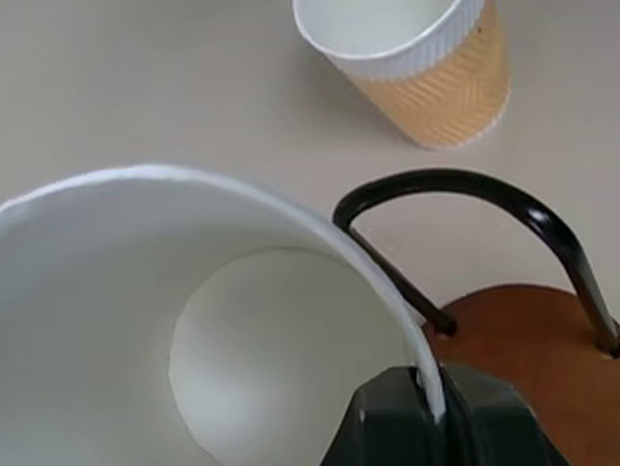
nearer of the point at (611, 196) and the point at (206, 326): point at (206, 326)
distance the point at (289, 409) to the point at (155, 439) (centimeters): 2.7
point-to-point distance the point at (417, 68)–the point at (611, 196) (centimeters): 9.4
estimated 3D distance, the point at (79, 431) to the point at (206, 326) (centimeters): 3.5
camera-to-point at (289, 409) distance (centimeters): 15.5
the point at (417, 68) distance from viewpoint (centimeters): 28.4
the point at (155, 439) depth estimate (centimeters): 14.9
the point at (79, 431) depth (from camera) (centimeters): 12.6
